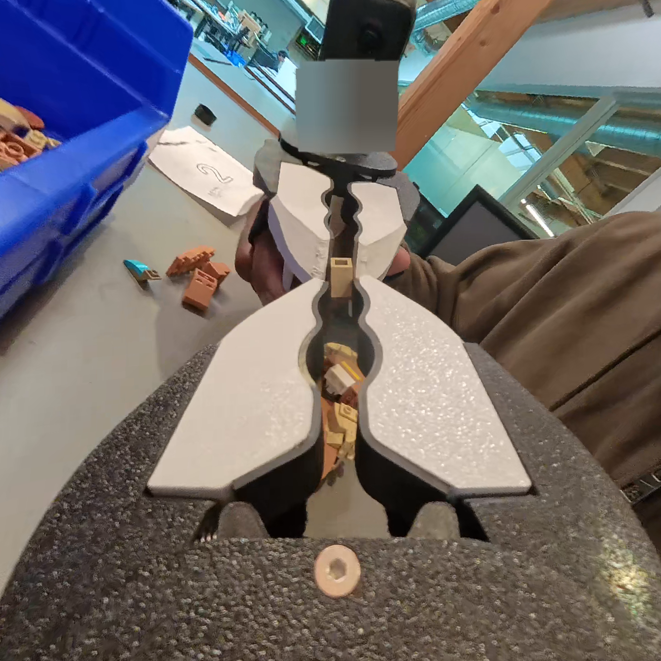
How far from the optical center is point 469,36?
1.377 meters

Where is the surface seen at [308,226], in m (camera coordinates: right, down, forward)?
(-0.009, -0.043, 0.155)

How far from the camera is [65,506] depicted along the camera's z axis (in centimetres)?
6.4

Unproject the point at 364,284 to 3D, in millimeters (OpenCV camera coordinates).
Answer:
(11, -15, 119)

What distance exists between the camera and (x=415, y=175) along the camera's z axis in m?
4.368

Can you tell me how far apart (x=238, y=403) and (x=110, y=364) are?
5.23 inches

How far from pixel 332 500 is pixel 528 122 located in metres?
4.583

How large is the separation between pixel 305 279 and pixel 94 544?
108 millimetres

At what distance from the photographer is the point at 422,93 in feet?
4.798

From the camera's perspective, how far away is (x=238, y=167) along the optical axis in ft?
1.610

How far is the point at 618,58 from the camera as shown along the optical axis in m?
2.616

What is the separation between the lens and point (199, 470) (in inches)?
2.69

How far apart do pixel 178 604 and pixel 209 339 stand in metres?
0.206

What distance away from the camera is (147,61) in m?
0.220

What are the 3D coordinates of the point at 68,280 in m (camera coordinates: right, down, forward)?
(-0.134, -0.026, 0.200)

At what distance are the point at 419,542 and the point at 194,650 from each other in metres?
0.030

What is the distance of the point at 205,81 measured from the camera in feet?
4.348

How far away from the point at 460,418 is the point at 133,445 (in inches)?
2.44
